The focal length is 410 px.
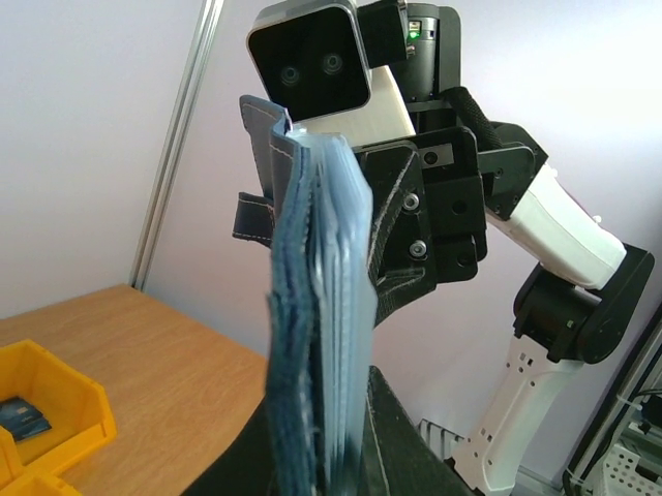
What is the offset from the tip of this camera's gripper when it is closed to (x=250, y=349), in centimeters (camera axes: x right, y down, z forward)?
(-16.5, 19.1, 77.1)

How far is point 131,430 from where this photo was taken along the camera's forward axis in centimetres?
56.2

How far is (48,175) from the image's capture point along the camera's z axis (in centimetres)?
66.1

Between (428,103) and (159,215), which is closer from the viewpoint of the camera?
(428,103)

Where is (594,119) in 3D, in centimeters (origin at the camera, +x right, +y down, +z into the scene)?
(44.7, -21.1, 67.3)

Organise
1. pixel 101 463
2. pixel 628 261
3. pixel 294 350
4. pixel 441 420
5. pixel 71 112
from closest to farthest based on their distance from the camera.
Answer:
pixel 294 350, pixel 628 261, pixel 101 463, pixel 71 112, pixel 441 420

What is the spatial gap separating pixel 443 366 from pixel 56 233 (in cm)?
77.2

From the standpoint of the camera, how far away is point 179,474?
0.524 m

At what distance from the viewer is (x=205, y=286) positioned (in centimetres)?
92.6

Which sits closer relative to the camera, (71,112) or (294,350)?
(294,350)

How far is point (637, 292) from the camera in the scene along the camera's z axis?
15.86 inches

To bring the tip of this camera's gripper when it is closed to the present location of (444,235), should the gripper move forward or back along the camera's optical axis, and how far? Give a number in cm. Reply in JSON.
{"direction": "forward", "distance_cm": 9.4}

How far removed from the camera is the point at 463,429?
2.708ft

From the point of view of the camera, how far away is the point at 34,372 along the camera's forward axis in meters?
0.534

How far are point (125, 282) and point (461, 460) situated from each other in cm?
80.4

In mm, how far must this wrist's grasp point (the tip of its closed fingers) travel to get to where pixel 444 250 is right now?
109

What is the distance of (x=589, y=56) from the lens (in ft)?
2.171

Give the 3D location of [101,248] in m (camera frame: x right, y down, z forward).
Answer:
(-0.470, 0.007, 0.837)

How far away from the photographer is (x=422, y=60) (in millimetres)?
231

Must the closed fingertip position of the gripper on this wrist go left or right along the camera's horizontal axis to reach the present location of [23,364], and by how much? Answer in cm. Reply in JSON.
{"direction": "left", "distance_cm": 40.5}

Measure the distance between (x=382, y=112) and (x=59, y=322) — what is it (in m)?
0.770

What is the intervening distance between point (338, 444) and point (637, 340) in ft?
2.769

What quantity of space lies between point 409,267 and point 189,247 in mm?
829

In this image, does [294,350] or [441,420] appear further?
[441,420]

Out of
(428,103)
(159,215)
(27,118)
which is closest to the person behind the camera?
(428,103)

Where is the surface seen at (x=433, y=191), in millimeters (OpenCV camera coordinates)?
(49, -25, 187)
